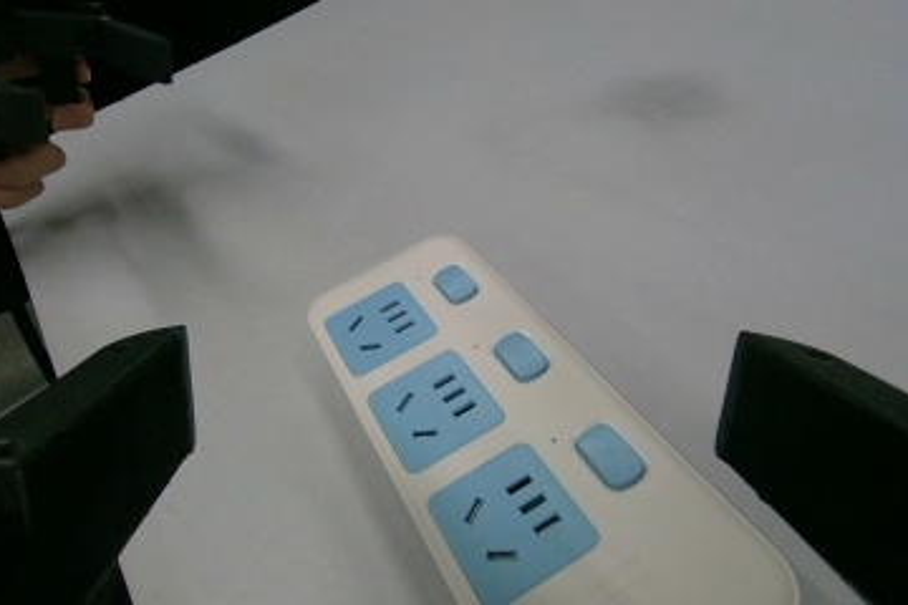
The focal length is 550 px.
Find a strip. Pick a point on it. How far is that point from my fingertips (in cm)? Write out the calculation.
Where the fingertips would meet: at (441, 334), depth ≈ 11.2 cm
Strip: at (508, 427), depth ≈ 16.2 cm
Ahead = object depth - fingertip depth = 16.2 - 11.2 = 5.0 cm
Right of the fingertips ≈ 2.4 cm
Down from the fingertips ≈ 3.1 cm
Total distance = √(ahead² + right² + down²) = √(5.0² + 2.4² + 3.1²) = 6.4 cm
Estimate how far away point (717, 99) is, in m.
0.288
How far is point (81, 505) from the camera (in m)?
0.065
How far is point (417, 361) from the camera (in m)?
0.187
